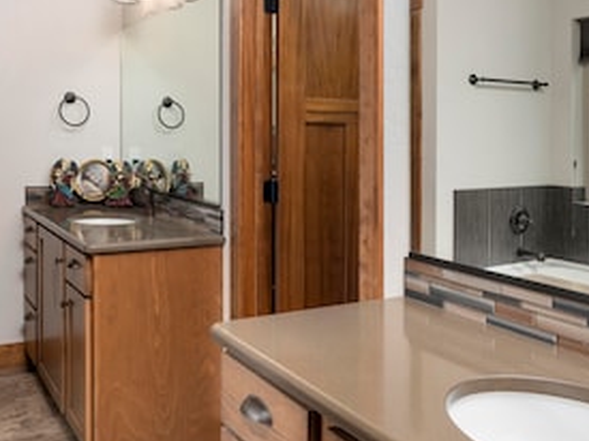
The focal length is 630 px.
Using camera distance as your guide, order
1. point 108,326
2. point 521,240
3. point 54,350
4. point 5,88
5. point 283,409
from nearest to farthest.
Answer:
point 283,409 < point 521,240 < point 108,326 < point 54,350 < point 5,88

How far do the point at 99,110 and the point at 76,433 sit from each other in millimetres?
1828

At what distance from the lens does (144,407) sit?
244 centimetres

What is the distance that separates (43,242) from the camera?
2.93m

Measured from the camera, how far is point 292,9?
2499 mm

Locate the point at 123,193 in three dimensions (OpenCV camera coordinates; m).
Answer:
(-0.93, -0.15, 3.34)

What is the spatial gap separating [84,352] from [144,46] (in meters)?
1.68

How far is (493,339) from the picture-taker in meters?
1.38

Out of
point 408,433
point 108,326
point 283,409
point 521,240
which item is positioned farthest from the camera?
point 108,326

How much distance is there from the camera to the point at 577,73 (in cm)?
132

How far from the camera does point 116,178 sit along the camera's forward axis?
11.2 feet

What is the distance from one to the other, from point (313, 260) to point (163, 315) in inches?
27.2

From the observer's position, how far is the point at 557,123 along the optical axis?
1359 millimetres

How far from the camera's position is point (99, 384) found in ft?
7.64

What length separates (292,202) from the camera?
8.62ft

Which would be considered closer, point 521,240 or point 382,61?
point 521,240

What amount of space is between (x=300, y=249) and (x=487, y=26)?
1.42 m

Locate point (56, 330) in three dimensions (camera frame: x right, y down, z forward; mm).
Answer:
(-1026, 460, 2736)

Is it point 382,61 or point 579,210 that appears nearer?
point 579,210

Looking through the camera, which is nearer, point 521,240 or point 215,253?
point 521,240

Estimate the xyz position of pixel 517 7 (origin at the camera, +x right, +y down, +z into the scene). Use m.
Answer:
(0.50, -0.48, 1.40)

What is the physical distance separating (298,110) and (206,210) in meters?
0.59

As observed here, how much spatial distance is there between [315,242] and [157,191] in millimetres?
933
